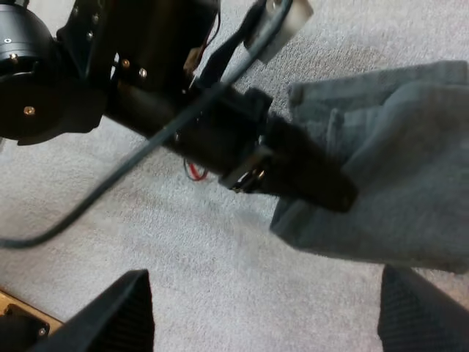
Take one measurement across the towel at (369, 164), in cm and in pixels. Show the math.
Physical size ≈ 16.2 cm
Edge pixels: (369, 72), (369, 262)
Size in pixels = 262 − 72 = 190 px
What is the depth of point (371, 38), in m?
0.398
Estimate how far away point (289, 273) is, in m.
0.379
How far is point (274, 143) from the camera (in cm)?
24.3
